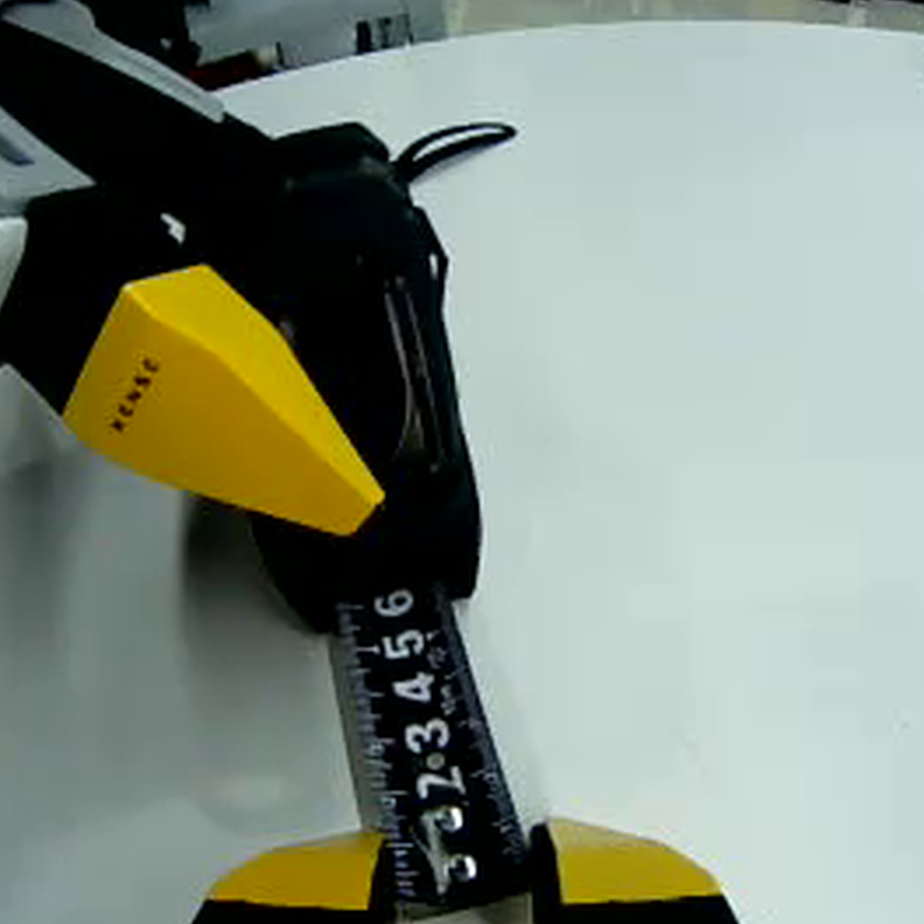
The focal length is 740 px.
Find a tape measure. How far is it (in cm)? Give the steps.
Pixel: (425, 750)
Endpoints: (361, 769), (488, 731)
Span in pixels = √((488 - 361)² + (769 - 731)²) = 133 px
Physical span ≈ 2.3 cm
Distance from the camera = focal length × physical span / span in pixels = 740 × 2.3 / 133 = 12.8 cm
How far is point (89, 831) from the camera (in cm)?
12.9
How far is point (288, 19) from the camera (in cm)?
79.3
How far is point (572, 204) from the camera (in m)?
0.267
